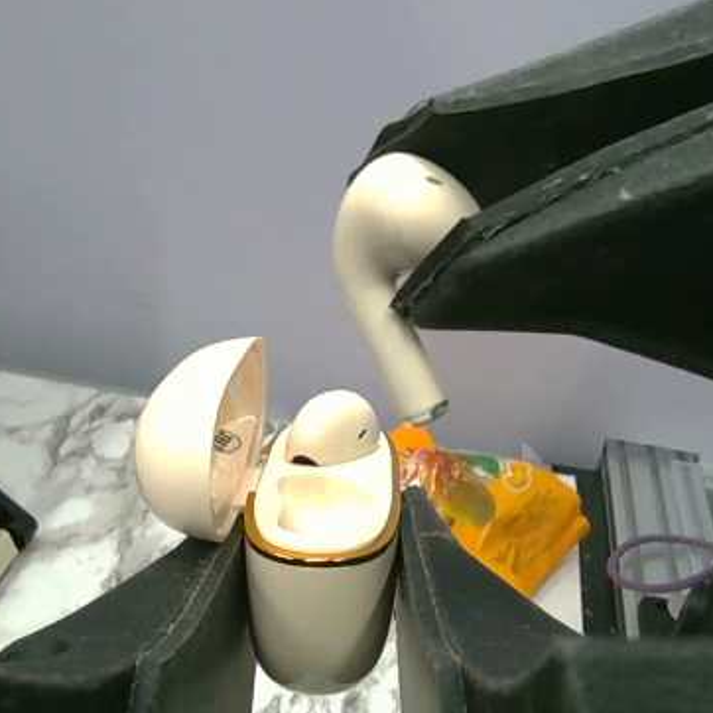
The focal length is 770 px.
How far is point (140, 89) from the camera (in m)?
0.66
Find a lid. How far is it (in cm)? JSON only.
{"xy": [195, 440], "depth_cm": 10.2}
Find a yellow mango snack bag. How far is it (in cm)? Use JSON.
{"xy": [511, 513], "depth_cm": 57.9}
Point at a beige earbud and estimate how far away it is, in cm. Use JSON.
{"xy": [337, 424], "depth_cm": 11.8}
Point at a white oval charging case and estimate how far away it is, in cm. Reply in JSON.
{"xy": [320, 522], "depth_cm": 10.8}
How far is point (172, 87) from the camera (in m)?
0.65
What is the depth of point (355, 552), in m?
0.11
